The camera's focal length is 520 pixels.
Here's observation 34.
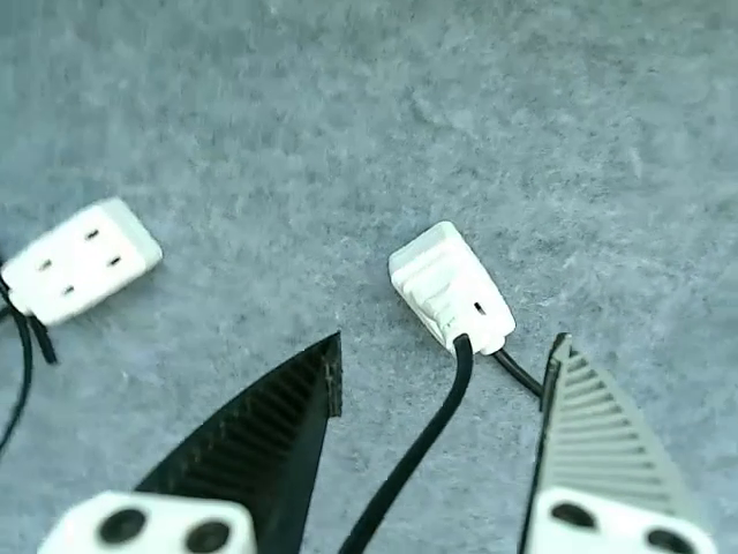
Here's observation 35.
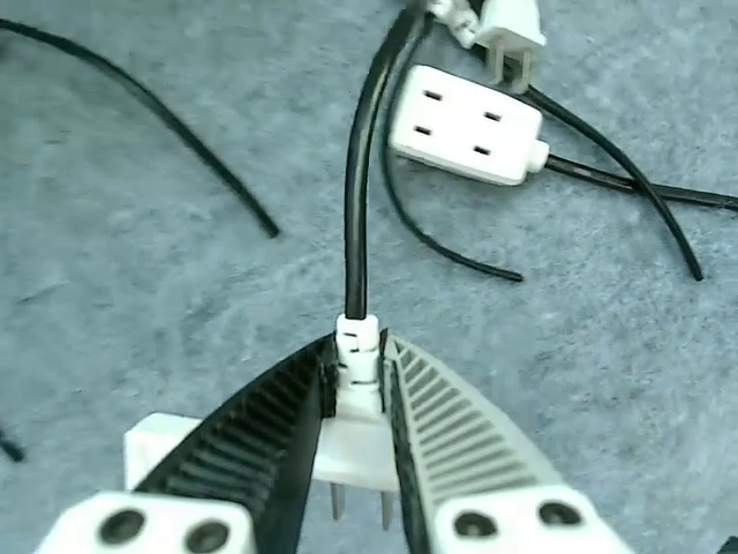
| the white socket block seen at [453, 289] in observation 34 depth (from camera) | 190mm |
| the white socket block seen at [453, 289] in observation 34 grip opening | 31mm |
